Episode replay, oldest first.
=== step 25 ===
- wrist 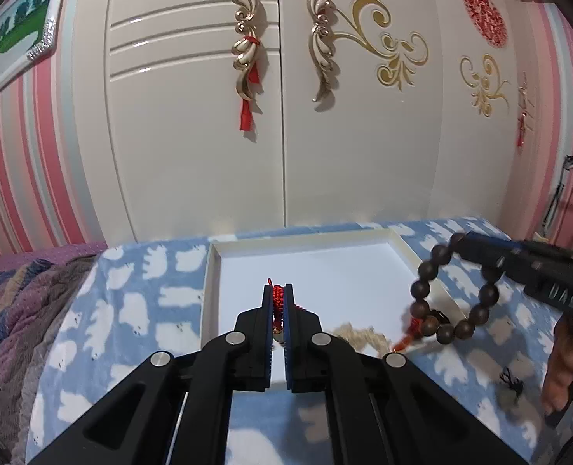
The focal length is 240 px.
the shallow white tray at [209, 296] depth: 30.8 centimeters
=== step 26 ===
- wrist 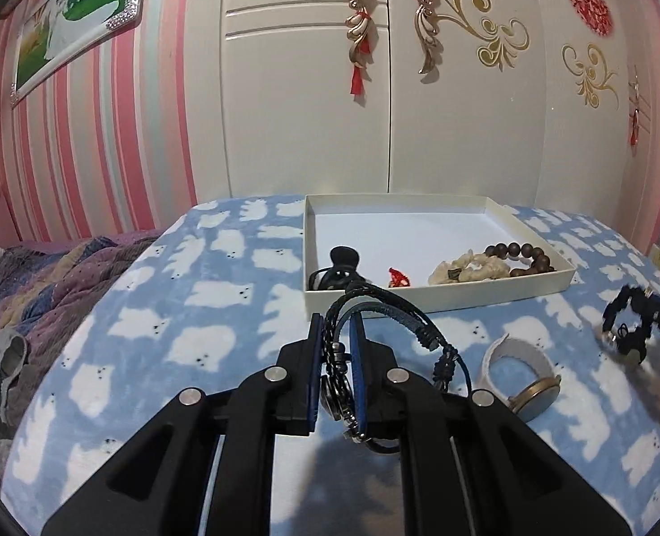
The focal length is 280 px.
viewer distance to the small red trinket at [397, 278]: 27.1 centimeters
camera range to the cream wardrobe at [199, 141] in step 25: 36.9 centimeters
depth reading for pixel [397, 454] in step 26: 13.6 centimeters
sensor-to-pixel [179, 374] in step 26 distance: 17.9 centimeters
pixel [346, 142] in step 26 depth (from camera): 47.2 centimeters
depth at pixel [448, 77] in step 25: 38.6 centimeters
